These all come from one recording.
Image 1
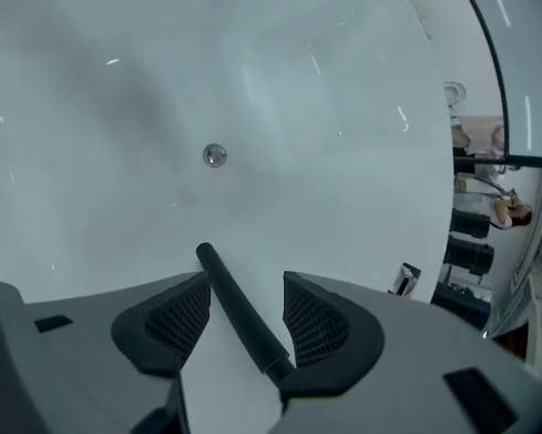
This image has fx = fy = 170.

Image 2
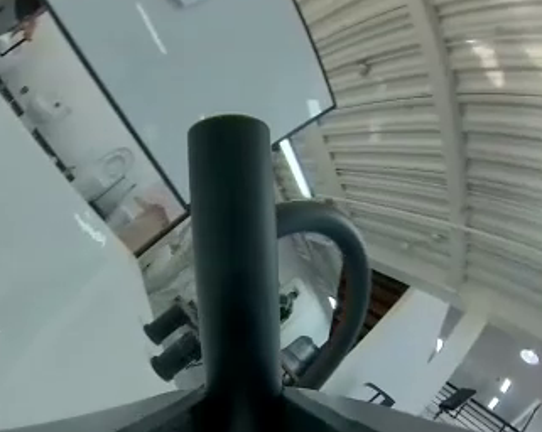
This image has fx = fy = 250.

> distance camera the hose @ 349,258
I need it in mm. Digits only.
231
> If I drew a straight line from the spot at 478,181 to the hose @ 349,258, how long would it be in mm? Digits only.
2520
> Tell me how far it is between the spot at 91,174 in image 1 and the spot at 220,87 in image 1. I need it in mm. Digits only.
461
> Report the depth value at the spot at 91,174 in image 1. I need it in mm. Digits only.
298
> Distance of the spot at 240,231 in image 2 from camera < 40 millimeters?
No.
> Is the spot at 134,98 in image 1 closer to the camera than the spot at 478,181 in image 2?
Yes.
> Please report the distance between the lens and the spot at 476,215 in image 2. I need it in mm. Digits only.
2156
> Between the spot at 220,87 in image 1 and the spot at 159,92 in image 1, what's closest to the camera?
spot at 159,92 in image 1
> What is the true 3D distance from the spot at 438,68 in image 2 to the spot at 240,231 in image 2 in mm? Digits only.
2216
